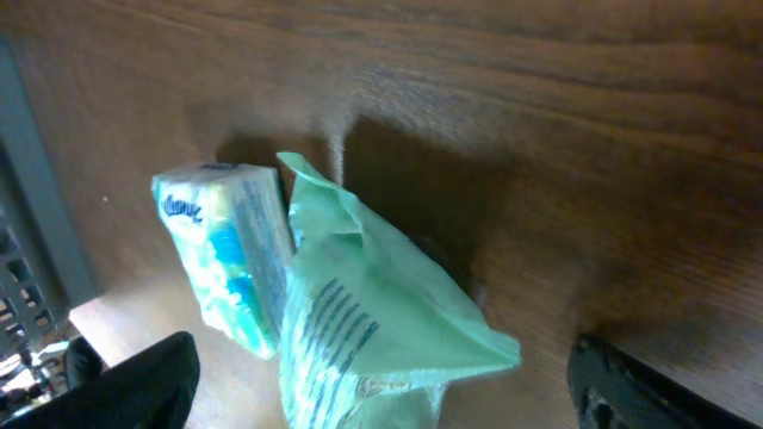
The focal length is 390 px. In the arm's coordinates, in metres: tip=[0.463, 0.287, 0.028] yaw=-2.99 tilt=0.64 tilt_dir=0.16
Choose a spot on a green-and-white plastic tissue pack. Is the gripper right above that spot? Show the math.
Green-and-white plastic tissue pack: at (218, 198)
Going straight down, the gripper lands at: (377, 355)
Offset right in the picture ≈ -0.073 m
Offset up in the picture ≈ 0.021 m
Picture right, in the arm's axes = (cos(yaw), sin(yaw)) = (cos(-2.99), sin(-2.99)) = (-0.989, -0.151)
Picture up, in the arm's axes = (-sin(yaw), cos(yaw)) = (0.151, -0.989)
Move = offset right × picture right + offset up × picture up = -0.073 × (-0.989, -0.151) + 0.021 × (0.151, -0.989) = (0.075, -0.010) m
Goal = tip + move = (0.463, 0.287) + (0.075, -0.010) = (0.538, 0.277) m
Length of the move = √(0.075² + (-0.010)²) = 0.076 m
Lined up (within 0.02 m)? 0.076 ≥ 0.02, so no
